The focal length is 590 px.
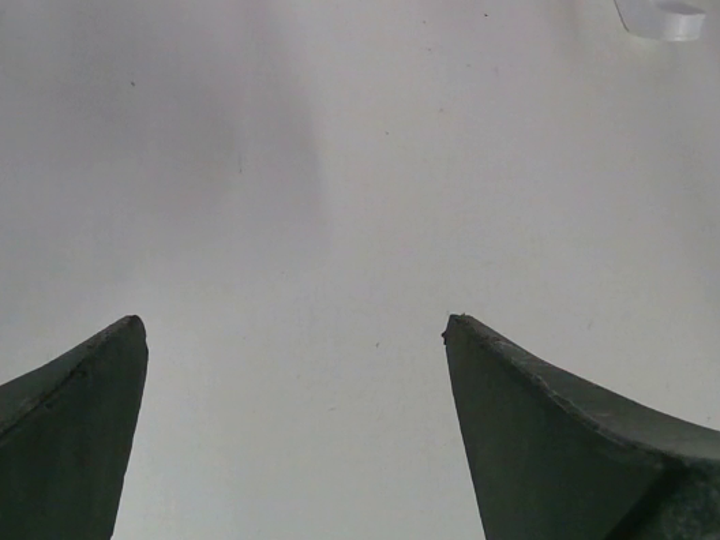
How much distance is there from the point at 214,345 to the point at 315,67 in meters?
0.128

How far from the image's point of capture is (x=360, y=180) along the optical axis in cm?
25.2

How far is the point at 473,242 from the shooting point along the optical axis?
27.5 centimetres

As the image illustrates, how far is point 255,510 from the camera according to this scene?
0.203 meters

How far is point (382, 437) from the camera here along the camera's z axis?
233 millimetres

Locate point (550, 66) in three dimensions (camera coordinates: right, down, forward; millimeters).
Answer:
(102, -111, 326)

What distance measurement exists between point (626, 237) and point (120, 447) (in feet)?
0.935

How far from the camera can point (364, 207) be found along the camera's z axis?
250 millimetres

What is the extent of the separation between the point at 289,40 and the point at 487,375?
7.26 inches

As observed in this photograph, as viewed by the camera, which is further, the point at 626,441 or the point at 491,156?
the point at 491,156

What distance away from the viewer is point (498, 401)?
0.115 m

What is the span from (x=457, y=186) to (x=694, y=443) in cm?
21.1

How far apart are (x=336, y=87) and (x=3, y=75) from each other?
131mm

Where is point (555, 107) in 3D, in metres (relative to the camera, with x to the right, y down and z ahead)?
(0.103, -0.087, 0.321)

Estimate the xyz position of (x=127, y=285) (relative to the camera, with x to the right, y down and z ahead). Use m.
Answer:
(-0.081, 0.005, 0.197)

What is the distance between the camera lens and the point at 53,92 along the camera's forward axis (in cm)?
19.7

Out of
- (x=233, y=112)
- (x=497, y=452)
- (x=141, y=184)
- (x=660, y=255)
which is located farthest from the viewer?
(x=660, y=255)

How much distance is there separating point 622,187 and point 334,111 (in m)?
0.175

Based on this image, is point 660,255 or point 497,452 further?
point 660,255

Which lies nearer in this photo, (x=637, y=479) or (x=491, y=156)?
(x=637, y=479)

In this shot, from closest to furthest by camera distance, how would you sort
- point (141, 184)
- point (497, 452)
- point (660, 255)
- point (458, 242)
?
point (497, 452)
point (141, 184)
point (458, 242)
point (660, 255)

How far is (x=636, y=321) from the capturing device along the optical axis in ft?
1.035

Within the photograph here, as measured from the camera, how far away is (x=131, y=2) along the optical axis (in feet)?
0.715
